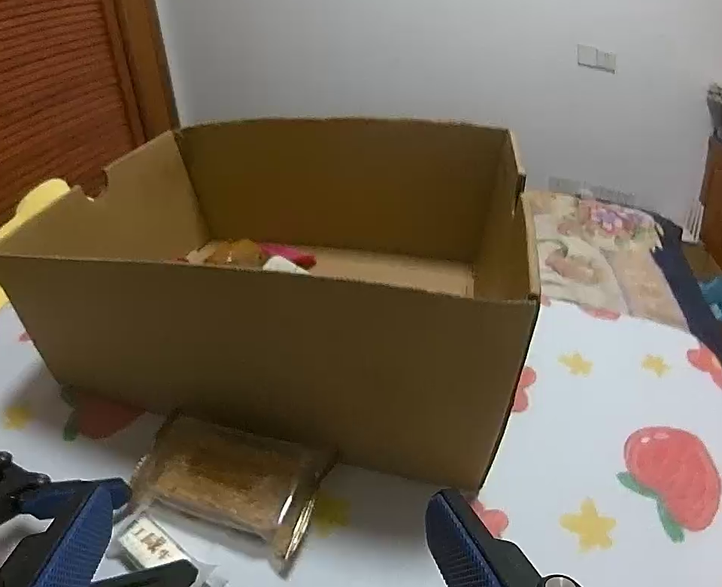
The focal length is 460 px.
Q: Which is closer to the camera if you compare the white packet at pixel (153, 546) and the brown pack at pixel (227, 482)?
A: the white packet
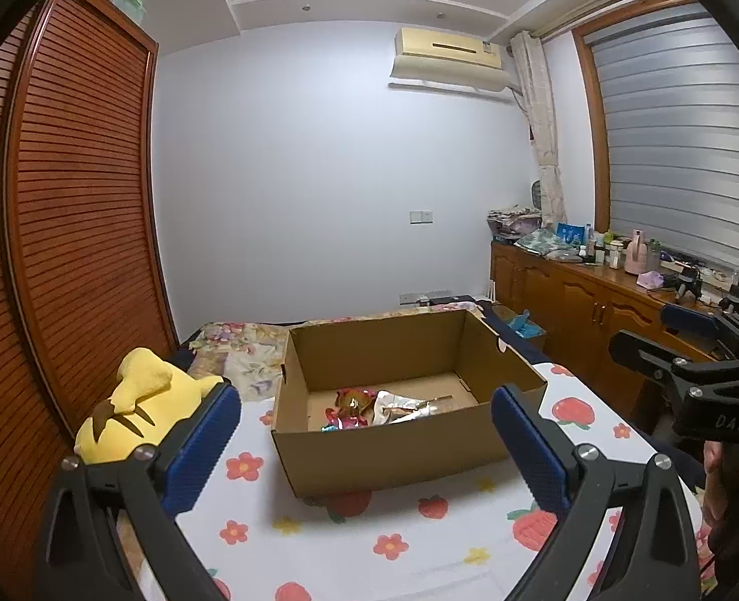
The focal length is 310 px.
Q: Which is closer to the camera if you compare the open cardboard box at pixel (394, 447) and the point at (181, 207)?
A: the open cardboard box at pixel (394, 447)
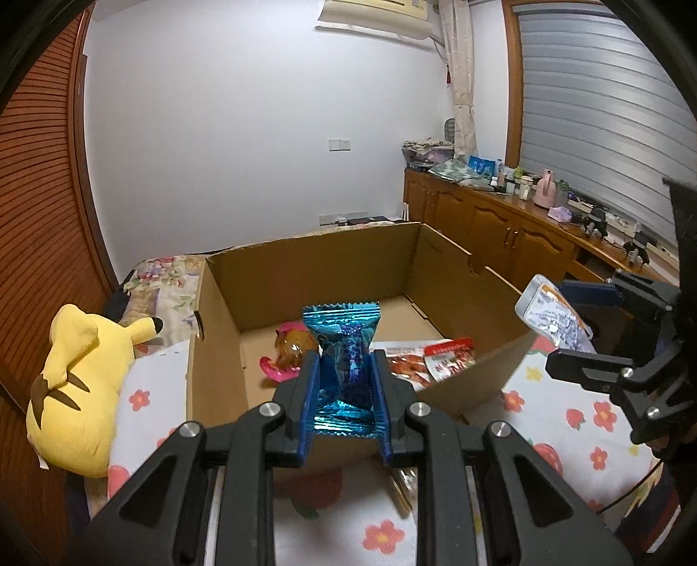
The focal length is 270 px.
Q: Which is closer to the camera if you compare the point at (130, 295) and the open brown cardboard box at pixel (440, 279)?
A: the open brown cardboard box at pixel (440, 279)
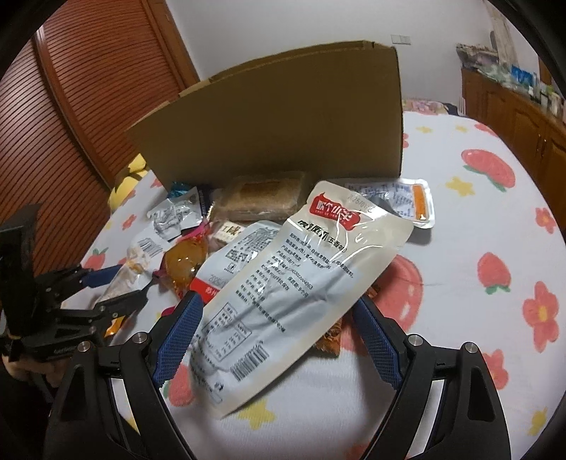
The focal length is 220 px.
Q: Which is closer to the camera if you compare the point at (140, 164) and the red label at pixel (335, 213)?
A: the red label at pixel (335, 213)
